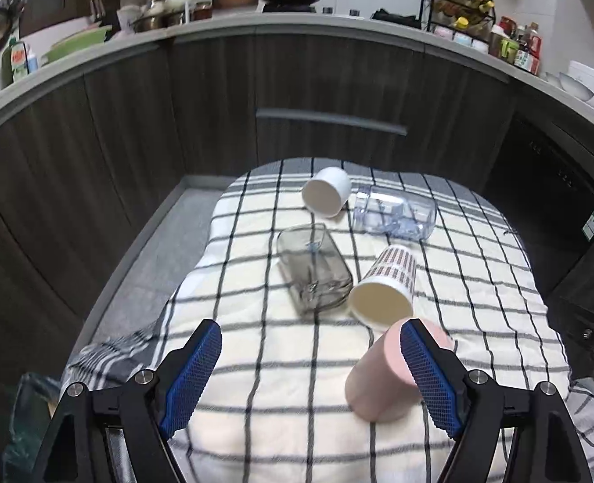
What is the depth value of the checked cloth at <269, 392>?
23.9 centimeters
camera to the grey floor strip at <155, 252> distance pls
101.9 centimeters
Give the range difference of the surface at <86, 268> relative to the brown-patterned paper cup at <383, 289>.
40.9 centimeters
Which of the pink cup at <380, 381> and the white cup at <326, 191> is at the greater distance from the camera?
the white cup
